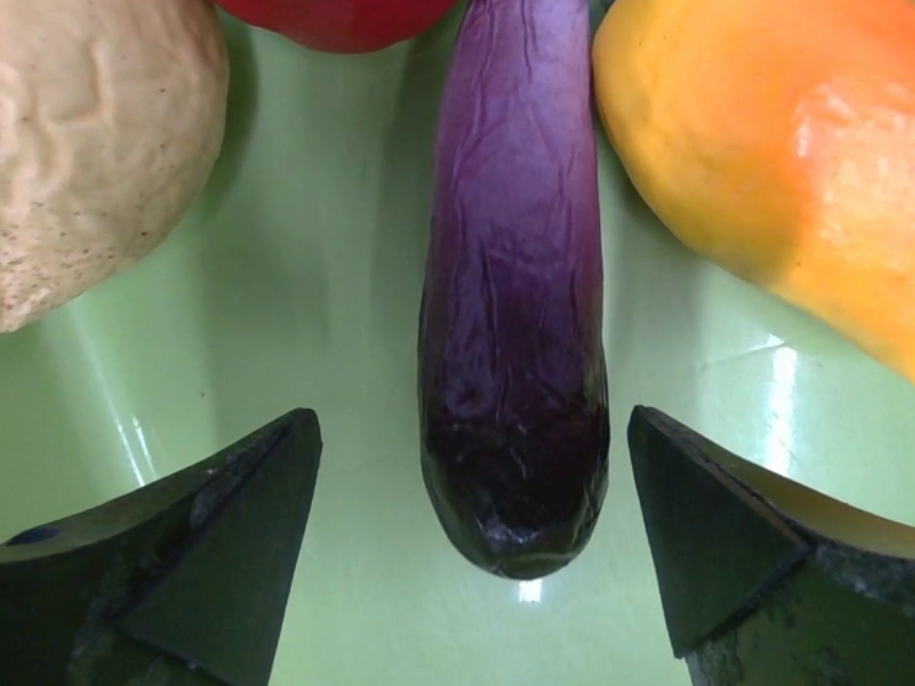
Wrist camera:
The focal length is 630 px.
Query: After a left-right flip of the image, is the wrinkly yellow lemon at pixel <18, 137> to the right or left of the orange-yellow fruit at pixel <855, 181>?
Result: right
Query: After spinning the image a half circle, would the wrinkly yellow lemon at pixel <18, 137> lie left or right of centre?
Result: right
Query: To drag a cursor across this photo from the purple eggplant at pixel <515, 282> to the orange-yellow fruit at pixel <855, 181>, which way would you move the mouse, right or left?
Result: right
